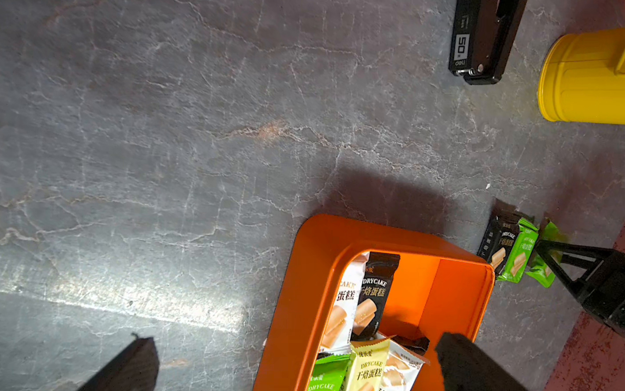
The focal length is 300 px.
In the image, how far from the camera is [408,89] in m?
0.254

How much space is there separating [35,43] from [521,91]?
1.357 feet

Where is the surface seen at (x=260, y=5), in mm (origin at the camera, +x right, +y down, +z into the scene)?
(-33, -111, 179)

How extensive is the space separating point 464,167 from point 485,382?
27.7 cm

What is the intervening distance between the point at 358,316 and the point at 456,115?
200 mm

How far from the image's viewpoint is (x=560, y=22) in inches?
13.15

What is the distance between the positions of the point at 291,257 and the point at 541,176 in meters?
0.360

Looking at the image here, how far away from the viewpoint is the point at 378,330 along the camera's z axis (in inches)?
12.25

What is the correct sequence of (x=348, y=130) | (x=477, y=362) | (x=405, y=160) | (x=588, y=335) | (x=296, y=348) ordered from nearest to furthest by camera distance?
(x=477, y=362) → (x=296, y=348) → (x=348, y=130) → (x=405, y=160) → (x=588, y=335)

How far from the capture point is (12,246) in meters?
0.151

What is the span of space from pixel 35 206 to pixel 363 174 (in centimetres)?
21.7

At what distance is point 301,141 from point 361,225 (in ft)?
0.268

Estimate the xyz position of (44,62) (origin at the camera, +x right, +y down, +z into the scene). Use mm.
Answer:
(-132, -61, 138)

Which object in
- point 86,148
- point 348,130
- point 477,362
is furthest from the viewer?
point 348,130

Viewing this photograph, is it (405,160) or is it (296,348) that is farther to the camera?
(405,160)

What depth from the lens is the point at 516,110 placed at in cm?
33.6

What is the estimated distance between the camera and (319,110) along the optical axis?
0.717 ft

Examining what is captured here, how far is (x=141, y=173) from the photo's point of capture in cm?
17.2

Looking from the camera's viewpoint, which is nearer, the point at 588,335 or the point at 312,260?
the point at 312,260

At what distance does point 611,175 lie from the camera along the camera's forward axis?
1.668ft

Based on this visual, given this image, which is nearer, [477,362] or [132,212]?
[477,362]

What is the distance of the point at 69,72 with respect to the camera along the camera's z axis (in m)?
0.143

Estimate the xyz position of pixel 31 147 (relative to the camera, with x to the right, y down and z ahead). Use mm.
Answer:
(-143, -23, 144)
